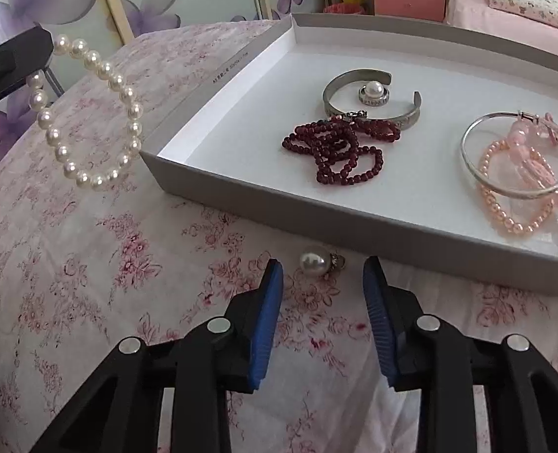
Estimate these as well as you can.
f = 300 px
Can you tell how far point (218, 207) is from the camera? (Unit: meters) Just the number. 0.159
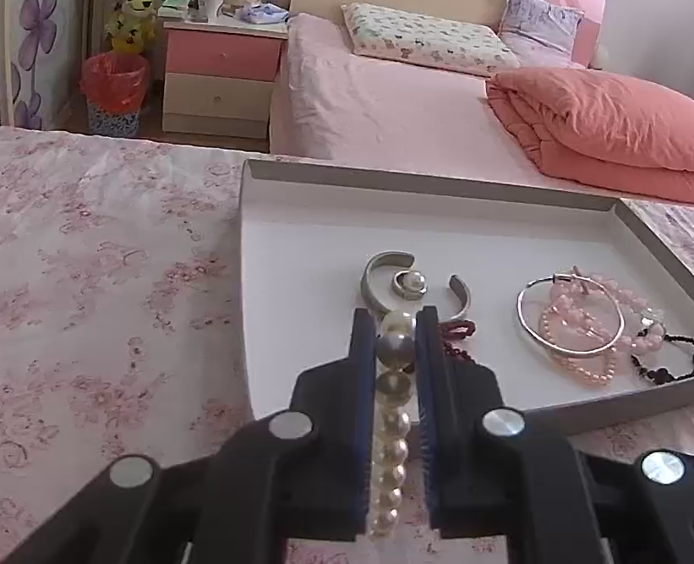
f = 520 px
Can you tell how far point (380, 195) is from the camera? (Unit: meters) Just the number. 0.374
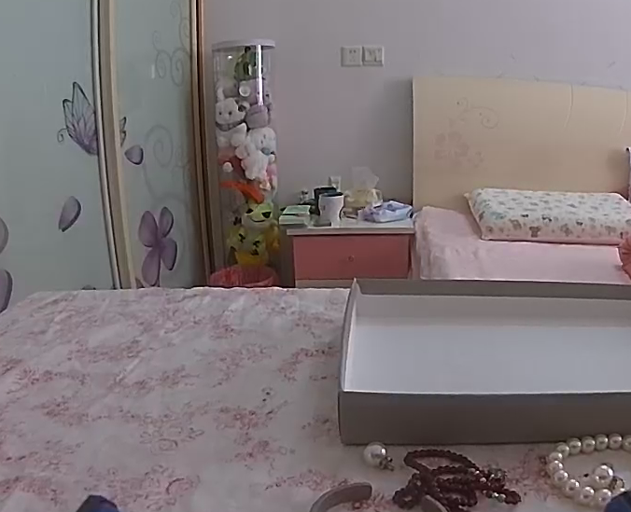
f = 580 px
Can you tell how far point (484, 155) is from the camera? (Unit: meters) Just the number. 2.256
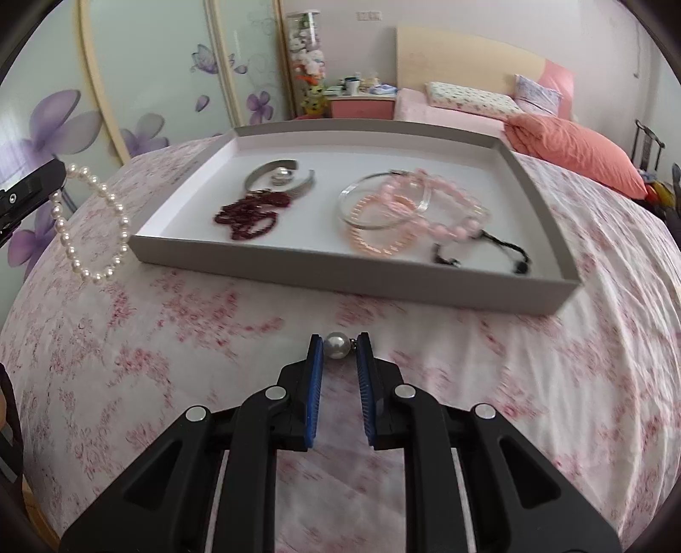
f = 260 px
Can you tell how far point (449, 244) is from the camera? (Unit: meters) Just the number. 0.166
